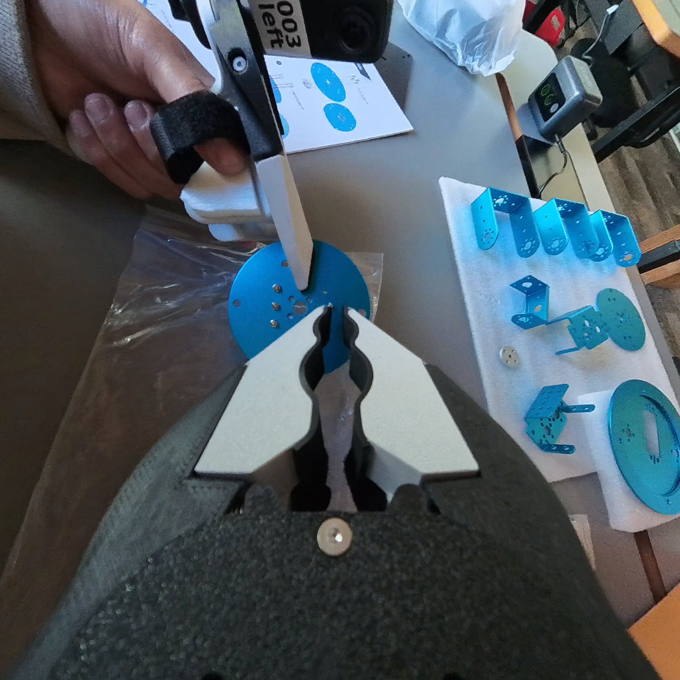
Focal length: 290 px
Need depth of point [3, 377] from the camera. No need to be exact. 6 in
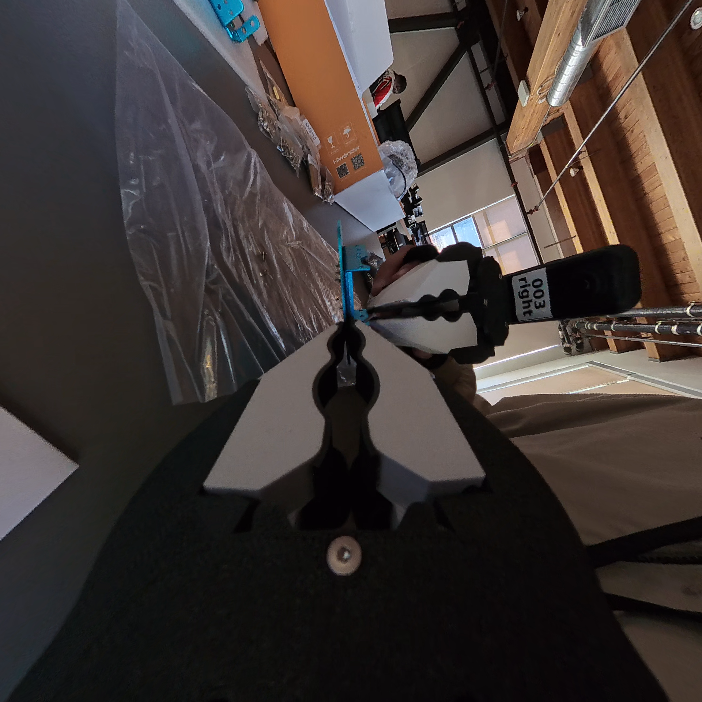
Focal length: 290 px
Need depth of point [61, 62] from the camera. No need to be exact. 5 in
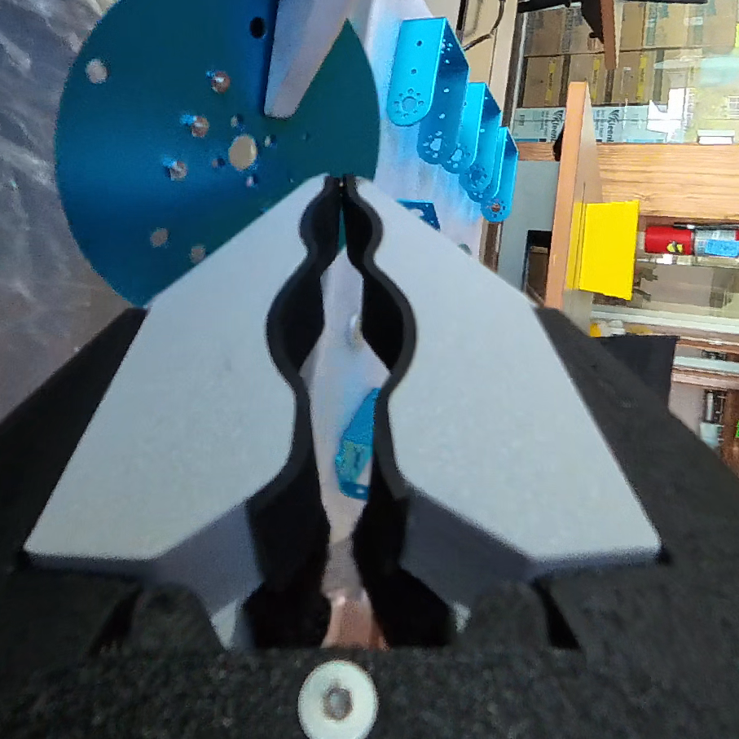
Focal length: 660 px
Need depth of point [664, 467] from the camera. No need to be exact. 3 in
